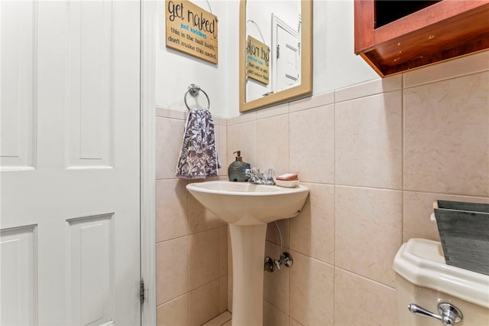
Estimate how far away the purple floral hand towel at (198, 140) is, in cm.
115.9
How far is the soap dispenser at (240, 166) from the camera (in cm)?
117.8
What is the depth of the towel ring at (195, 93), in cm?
123.8
